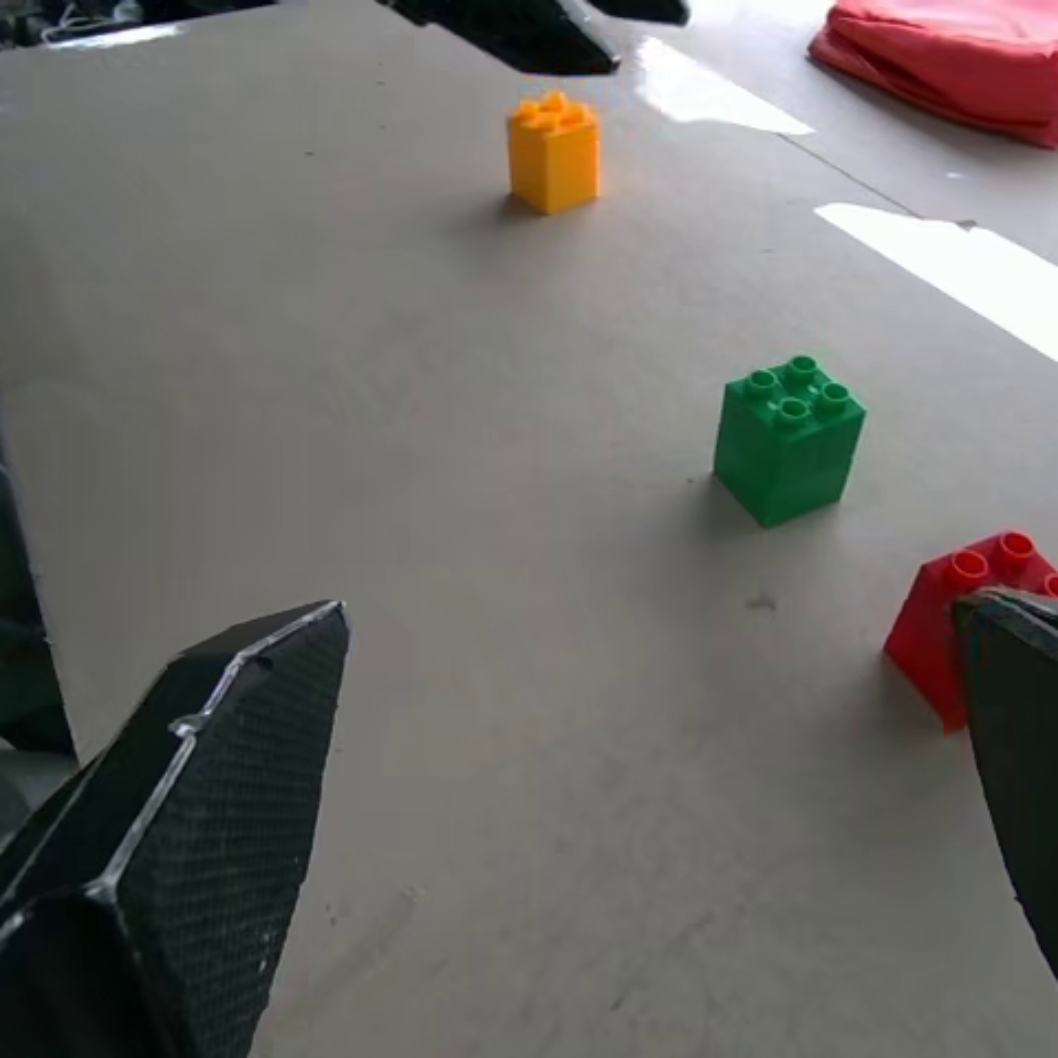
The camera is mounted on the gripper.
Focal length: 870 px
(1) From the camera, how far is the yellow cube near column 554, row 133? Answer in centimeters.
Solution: ~37.7cm
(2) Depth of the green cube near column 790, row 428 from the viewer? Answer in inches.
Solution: ~9.9in
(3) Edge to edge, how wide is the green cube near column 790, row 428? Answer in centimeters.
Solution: ~5.1cm
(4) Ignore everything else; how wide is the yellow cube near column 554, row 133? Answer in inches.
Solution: ~1.6in
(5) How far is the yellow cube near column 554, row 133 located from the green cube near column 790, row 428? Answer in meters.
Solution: ~0.206m
